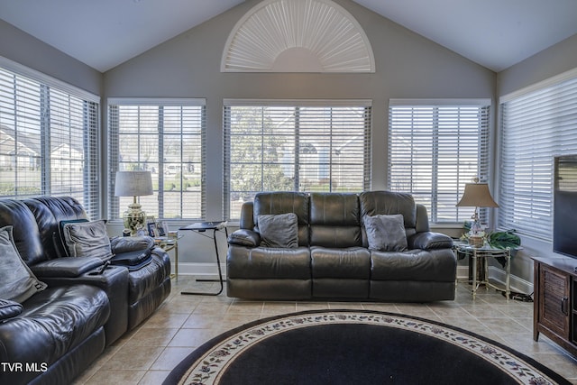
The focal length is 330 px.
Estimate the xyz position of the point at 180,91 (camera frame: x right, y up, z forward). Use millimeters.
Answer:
(-1406, 1318, 4320)

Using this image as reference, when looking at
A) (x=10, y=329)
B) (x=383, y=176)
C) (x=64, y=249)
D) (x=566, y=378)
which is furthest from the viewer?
(x=383, y=176)

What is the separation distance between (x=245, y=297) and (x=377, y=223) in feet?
5.41

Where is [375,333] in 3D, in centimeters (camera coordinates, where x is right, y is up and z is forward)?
(72, -116, 272)

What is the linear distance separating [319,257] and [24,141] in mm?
3052

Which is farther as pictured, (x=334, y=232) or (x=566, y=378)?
(x=334, y=232)

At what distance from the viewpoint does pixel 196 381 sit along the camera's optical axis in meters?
2.05

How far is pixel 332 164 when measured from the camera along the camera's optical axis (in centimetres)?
443

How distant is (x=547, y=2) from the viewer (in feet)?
9.36

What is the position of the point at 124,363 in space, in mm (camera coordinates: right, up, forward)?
(-1113, -1166, 2252)

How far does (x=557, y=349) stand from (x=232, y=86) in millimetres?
4206

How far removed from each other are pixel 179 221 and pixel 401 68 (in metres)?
3.53

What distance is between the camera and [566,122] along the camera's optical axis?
3242 mm

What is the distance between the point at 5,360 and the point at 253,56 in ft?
12.7

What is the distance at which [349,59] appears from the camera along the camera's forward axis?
14.1 ft

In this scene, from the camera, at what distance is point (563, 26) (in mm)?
3047

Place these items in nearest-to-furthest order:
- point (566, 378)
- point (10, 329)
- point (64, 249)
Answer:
point (10, 329), point (566, 378), point (64, 249)

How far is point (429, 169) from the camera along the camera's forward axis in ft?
14.5

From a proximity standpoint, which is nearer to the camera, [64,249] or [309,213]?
[64,249]

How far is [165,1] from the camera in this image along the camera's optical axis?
3510mm

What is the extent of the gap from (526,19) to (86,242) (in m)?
4.46

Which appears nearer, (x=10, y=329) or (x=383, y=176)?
(x=10, y=329)

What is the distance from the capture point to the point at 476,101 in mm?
4293
